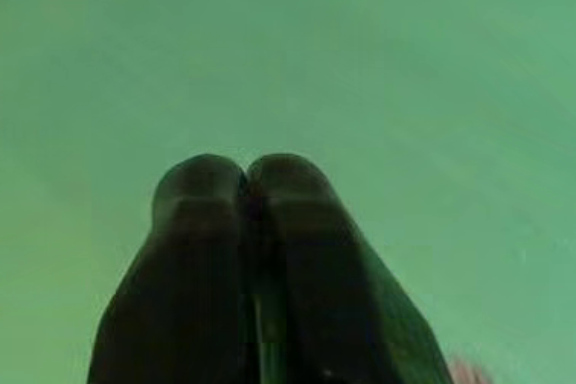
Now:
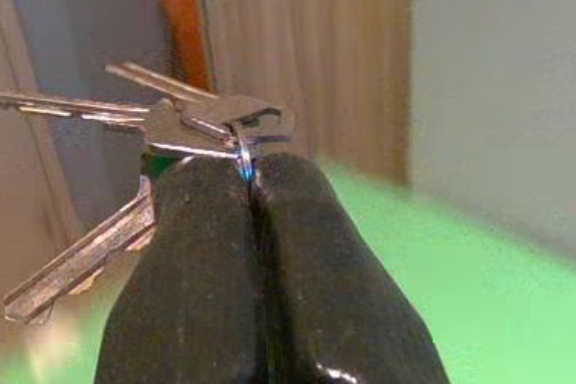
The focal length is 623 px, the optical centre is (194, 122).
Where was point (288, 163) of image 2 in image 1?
on the gripper
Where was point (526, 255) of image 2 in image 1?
out of view
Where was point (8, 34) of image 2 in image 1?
out of view
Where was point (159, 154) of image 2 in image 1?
moved
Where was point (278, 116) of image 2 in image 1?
moved
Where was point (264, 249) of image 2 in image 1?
on the gripper
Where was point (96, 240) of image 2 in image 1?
moved
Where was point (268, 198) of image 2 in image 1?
on the gripper
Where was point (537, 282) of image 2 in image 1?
out of view
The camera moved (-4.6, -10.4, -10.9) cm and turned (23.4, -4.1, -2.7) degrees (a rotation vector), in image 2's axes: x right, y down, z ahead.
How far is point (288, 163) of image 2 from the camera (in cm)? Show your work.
Same point in image 1: it moves with the camera, so can't triangulate
Depth by eye ~ 8.4 cm
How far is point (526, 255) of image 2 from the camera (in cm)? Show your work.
Same point in image 1: out of view, so can't triangulate
Depth by eye ~ 51.5 cm
